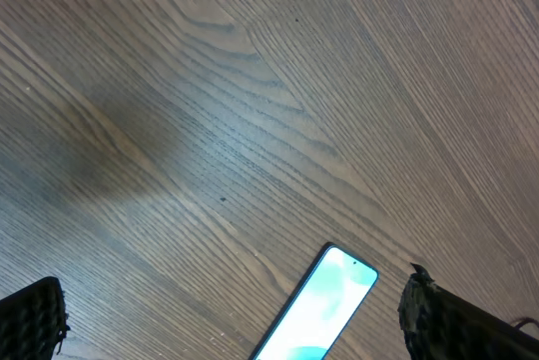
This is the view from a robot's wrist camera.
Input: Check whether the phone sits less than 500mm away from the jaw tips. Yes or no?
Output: Yes.
